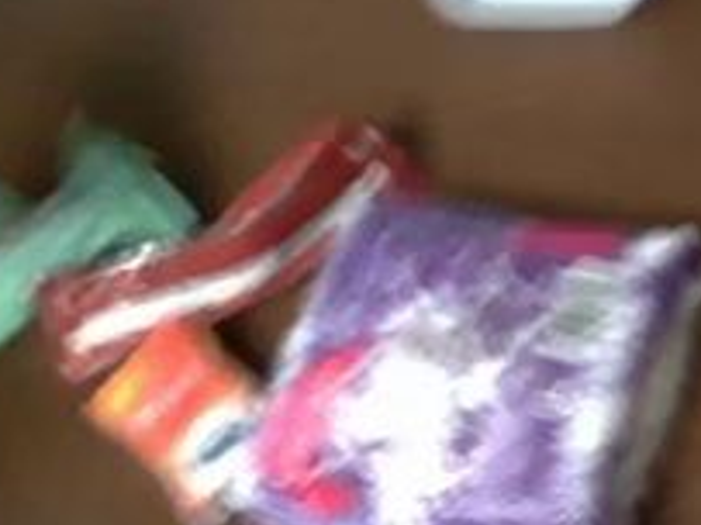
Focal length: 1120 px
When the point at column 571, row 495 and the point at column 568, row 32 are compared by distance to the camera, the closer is the point at column 571, row 495.
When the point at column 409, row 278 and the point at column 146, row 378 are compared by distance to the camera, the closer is the point at column 409, row 278.
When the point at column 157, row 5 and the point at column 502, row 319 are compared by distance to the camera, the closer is the point at column 502, row 319.
